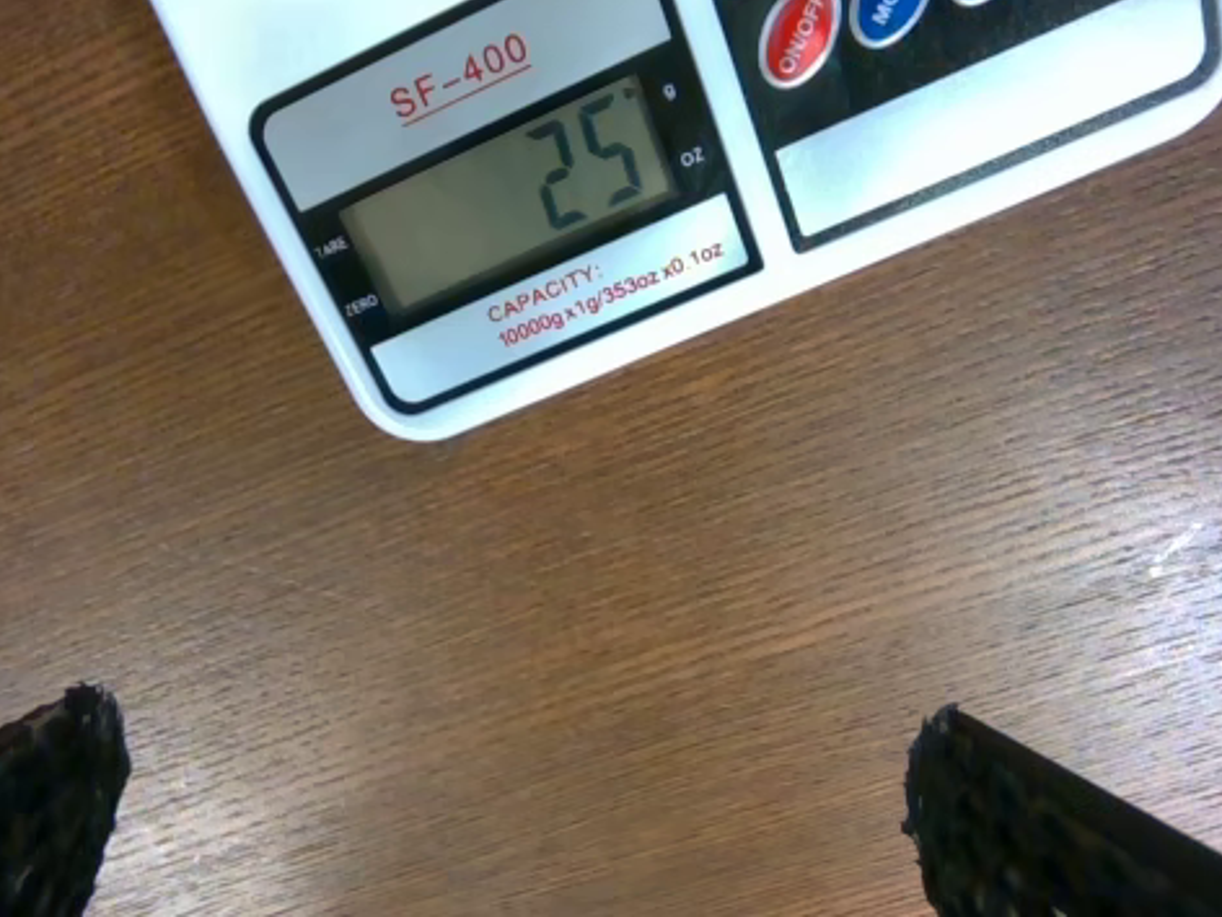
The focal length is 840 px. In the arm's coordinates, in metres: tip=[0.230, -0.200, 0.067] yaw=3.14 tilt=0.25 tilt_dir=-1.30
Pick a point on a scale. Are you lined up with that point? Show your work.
Scale: pixel (563, 167)
Going straight down, the gripper lands at: (553, 539)
Error right in the image ≈ 0.002 m
Error up in the image ≈ 0.069 m
Image right, in the arm's axes = (cos(yaw), sin(yaw)) = (cos(3.14), sin(3.14)) = (-1.000, 0.002)
Image up, in the arm's axes = (-sin(yaw), cos(yaw)) = (-0.002, -1.000)
Move = error right * image right + error up * image up = 0.002 * (-1.000, 0.002) + 0.069 * (-0.002, -1.000) = (-0.002, -0.069) m
Target = tip + move = (0.230, -0.200) + (-0.002, -0.069) = (0.228, -0.269) m
Distance to move = sqrt((-0.002)^2 + (-0.069)^2) = 0.069 m
Lined up (within 0.02 m)? 0.069 >= 0.02, so no
